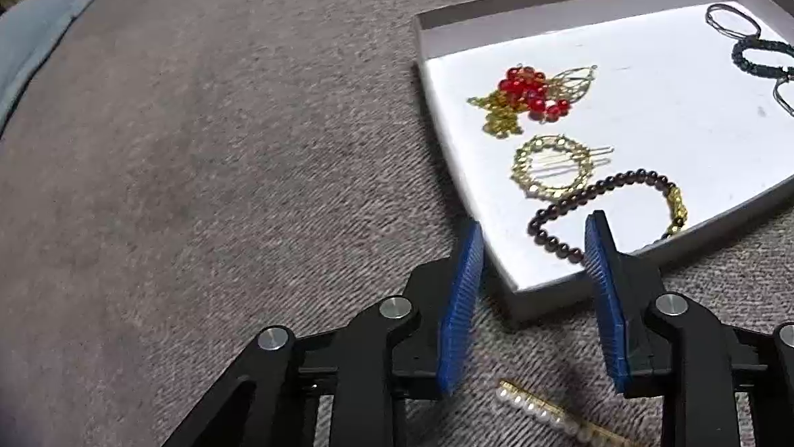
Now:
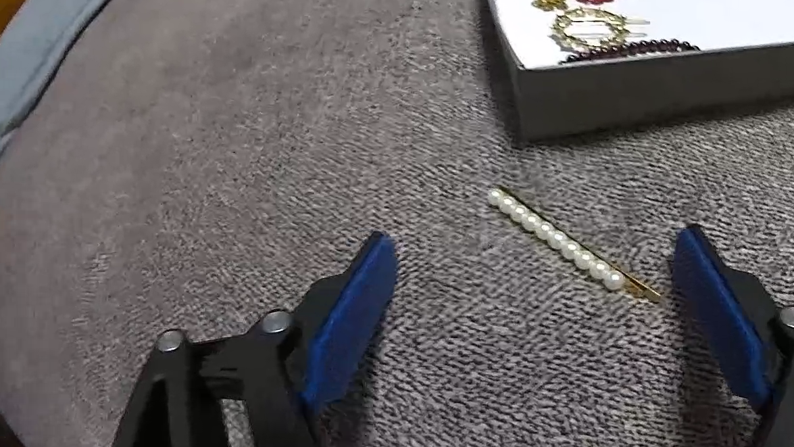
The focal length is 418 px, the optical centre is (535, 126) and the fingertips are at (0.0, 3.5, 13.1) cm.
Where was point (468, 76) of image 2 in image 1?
[434, 236]
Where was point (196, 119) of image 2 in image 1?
[151, 291]
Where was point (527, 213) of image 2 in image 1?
[538, 406]
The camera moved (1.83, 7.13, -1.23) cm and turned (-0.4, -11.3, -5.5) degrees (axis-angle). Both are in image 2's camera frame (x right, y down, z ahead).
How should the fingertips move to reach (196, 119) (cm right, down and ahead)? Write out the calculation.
In image 1: (151, 291)
Lens distortion: too large to triangulate
Depth ≈ 17.9 cm
Right of the camera ≈ -19.2 cm
Down from the camera ≈ -0.4 cm
From the fingertips = (right, down, depth) - fingertips = (-19.2, -0.4, 17.9) - (0.0, 3.5, 13.1) = (-19.2, -3.9, 4.8) cm
Between the fingers? no
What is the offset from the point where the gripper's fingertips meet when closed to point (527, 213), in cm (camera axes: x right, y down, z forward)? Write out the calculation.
In image 1: (538, 406)
Lens distortion: too large to triangulate
Depth ≈ 13.7 cm
Right of the camera = (x - centre x) * depth / focal length = (527 - 535) * 13.7 / 418 = -0.3 cm
Down from the camera = (y - centre y) * depth / focal length = (213 - 126) * 13.7 / 418 = 2.9 cm
From the fingertips = (right, down, depth) - fingertips = (-0.3, 2.9, 13.7) - (0.0, 3.5, 13.1) = (-0.3, -0.6, 0.6) cm
Between the fingers? maybe
